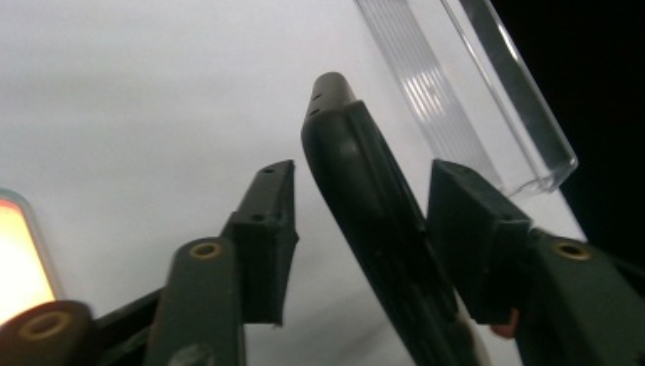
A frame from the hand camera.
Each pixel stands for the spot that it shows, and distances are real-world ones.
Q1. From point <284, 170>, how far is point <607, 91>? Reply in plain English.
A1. A straight line from point <284, 170> to point <607, 91> would be 85.9 centimeters long.

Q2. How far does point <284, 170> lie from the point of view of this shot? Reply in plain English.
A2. By my estimate, point <284, 170> is 11.1 centimeters from the camera.

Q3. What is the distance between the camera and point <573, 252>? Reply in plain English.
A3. The estimated depth of point <573, 252> from the camera is 6.9 centimeters.

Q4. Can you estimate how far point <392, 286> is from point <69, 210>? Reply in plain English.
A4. Between point <69, 210> and point <392, 286>, the distance is 14.3 centimeters.

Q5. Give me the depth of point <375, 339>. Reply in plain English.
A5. The distance from the camera to point <375, 339> is 22.4 centimeters.

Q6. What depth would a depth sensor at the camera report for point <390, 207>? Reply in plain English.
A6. The distance from the camera to point <390, 207> is 8.9 centimeters.

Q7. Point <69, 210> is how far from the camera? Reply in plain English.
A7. Looking through the camera, point <69, 210> is about 15.8 centimeters away.

